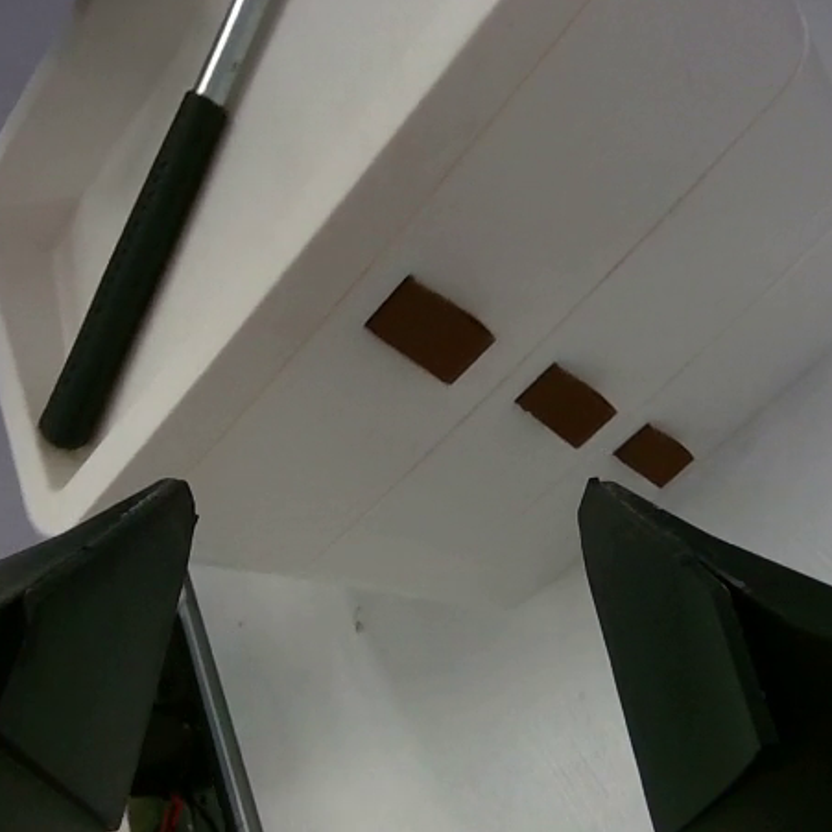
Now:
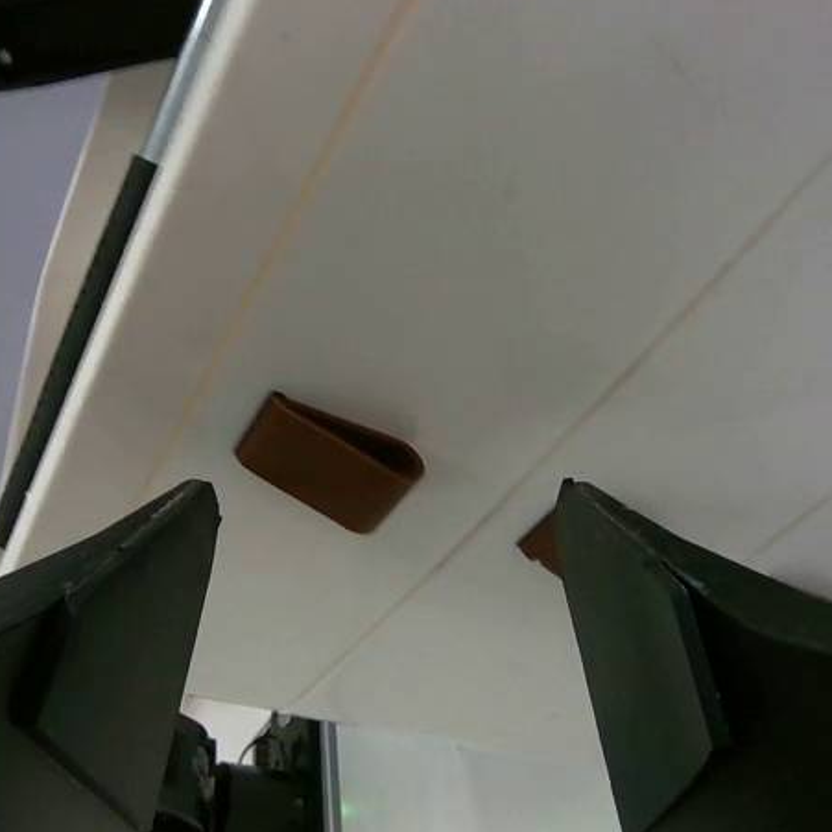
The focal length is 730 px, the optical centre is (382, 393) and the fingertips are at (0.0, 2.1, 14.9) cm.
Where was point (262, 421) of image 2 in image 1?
[393, 300]
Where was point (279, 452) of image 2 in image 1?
[400, 322]
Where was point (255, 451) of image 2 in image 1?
[382, 322]
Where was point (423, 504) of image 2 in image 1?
[472, 366]
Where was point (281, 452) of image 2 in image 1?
[401, 322]
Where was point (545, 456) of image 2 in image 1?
[558, 325]
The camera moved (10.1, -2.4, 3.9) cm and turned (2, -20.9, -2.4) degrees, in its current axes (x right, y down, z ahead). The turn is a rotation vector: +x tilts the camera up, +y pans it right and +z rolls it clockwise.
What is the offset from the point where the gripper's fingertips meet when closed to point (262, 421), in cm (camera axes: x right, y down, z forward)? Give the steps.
Match in image 1: (393, 300)
Lens distortion: small
Without the rotation = (393, 300) rotated by (-2, 20.9, 2.4) degrees = (677, 326)
Disparity in x = 677 - 262 = 415 px
Pixels from centre = 677 - 382 = 295 px
Depth = (focal length * move right - pixels from centre * move ahead) / disparity = (730 * 10.1 - 295 * 3.9) / 415 = (7373 - 1150.5) / 415 = 6222.5 / 415 = 15.0 cm
Right of the camera = (x - centre x) * depth / focal length = (262 - 382) * 15.0 / 730 = -2.5 cm
Down from the camera = (y - centre y) * depth / focal length = (421 - 393) * 15.0 / 730 = 0.6 cm
From the fingertips = (right, down, depth) - fingertips = (-2.5, 0.6, 15.0) - (0.0, 2.1, 14.9) = (-2.5, -1.5, 0.1) cm
Would the fingertips close on that exact spot? maybe
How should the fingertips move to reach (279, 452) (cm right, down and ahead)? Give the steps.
Match in image 1: (400, 322)
Lens distortion: small
Without the rotation = (400, 322) rotated by (-2, 20.9, 2.4) degrees = (684, 350)
Disparity in x = 684 - 279 = 405 px
Pixels from centre = 684 - 382 = 302 px
Depth = (focal length * move right - pixels from centre * move ahead) / disparity = (730 * 10.1 - 302 * 3.9) / 405 = (7373 - 1177.8) / 405 = 6195.2 / 405 = 15.3 cm
Right of the camera = (x - centre x) * depth / focal length = (279 - 382) * 15.3 / 730 = -2.2 cm
Down from the camera = (y - centre y) * depth / focal length = (452 - 393) * 15.3 / 730 = 1.2 cm
From the fingertips = (right, down, depth) - fingertips = (-2.2, 1.2, 15.3) - (0.0, 2.1, 14.9) = (-2.2, -0.9, 0.4) cm
Would the fingertips close on that exact spot? maybe
